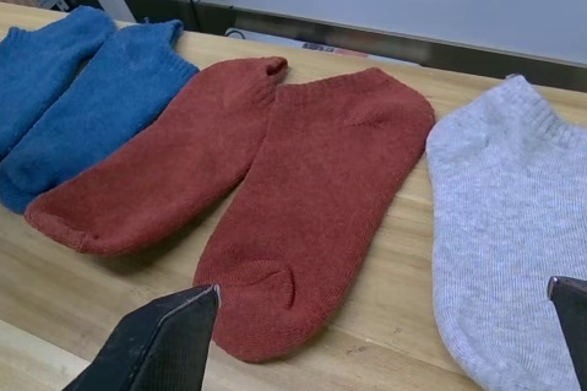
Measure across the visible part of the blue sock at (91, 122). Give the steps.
Actual span ≈ 19.2 cm
Edge pixels: (14, 210), (180, 23)
Apparent span = √((180 − 14)² + (210 − 23)²) = 250 px
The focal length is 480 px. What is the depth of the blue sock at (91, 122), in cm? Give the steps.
Distance from the camera = focal length × actual span ÷ apparent span = 480 × 19.2 ÷ 250 = 36.9 cm
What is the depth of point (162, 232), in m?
0.272
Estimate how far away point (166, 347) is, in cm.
7.4
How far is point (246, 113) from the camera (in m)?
0.327
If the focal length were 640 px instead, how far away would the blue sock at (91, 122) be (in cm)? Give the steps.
Distance from the camera = focal length × actual span ÷ apparent span = 640 × 19.2 ÷ 250 = 49.2 cm
